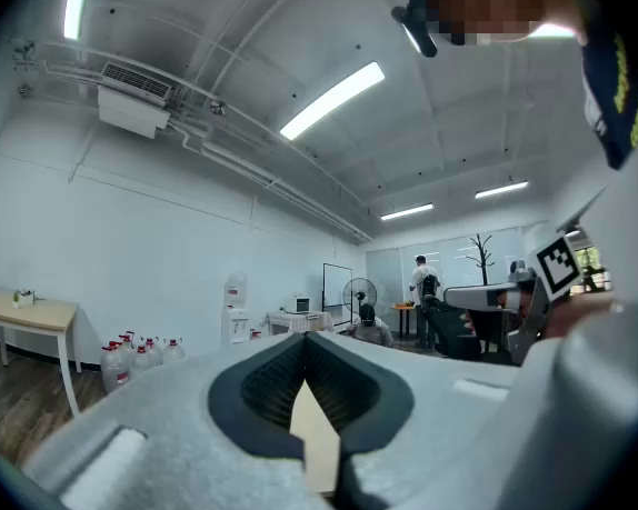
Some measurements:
Does the camera see pixel [215, 235] from a shorter distance than pixel [396, 133]? Return a boolean.
True

Find which of pixel [446, 215] and pixel [310, 319] lies farther from the camera.
Pixel [446, 215].

How far is it from pixel [249, 220] over to pixel [215, 235]? A rough figure will do.
About 2 ft.

